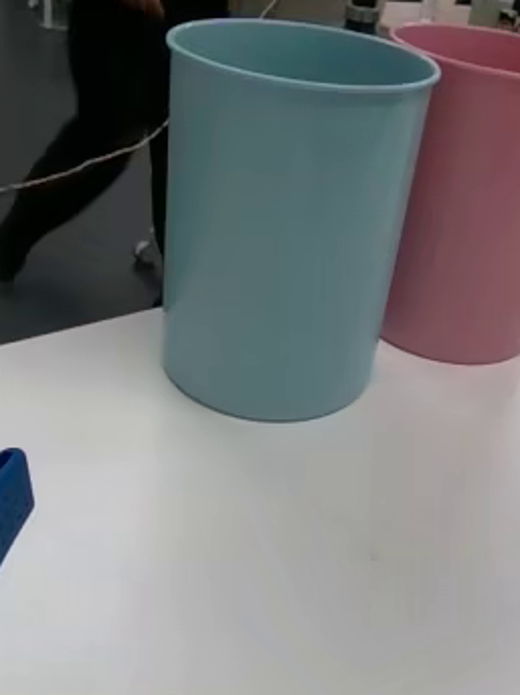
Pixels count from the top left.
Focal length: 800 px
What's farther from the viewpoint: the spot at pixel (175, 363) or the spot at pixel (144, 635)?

spot at pixel (175, 363)

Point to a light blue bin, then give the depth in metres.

(290, 213), 0.435 m

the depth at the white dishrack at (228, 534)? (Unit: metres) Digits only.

white dishrack not visible

